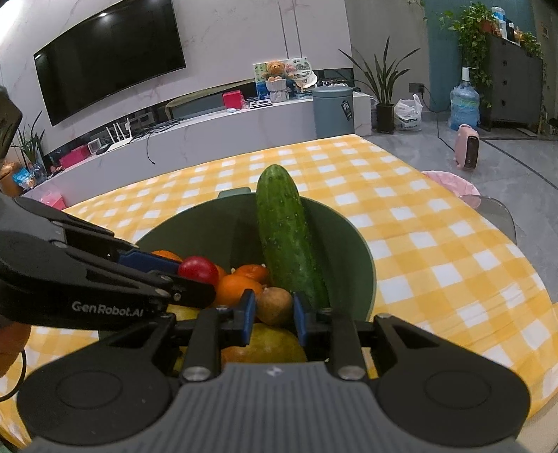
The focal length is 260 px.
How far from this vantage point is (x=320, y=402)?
0.05m

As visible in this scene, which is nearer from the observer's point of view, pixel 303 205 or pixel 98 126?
pixel 303 205

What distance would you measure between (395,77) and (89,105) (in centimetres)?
225.5

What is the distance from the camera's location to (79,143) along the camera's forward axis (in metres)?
1.69

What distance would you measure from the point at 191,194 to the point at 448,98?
2553 millimetres

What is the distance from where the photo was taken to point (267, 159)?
52.8 cm

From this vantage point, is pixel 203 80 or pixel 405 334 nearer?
pixel 405 334

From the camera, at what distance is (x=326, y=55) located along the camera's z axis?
1648 millimetres

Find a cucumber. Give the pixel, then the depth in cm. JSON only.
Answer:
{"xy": [286, 237], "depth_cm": 18.6}

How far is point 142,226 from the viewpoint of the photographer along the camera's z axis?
39.1cm

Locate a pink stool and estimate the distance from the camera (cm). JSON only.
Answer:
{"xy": [451, 183], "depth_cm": 71.8}

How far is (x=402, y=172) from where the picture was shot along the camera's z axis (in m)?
0.40

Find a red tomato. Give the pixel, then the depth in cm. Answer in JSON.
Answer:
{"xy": [198, 269], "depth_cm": 17.8}

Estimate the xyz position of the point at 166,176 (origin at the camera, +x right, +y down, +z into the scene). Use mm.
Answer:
(-255, -115, 557)

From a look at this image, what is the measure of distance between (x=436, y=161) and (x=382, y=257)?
1.44 metres

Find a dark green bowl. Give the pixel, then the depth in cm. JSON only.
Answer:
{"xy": [353, 244], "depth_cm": 18.4}

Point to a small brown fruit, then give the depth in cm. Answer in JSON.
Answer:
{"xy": [274, 306], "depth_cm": 14.5}

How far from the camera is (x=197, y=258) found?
0.19 meters

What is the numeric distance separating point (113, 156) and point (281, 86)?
127.3 cm

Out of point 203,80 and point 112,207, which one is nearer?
point 112,207

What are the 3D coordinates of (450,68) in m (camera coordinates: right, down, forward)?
(1.570, -1.472, 1.715)

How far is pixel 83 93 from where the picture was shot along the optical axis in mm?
1380
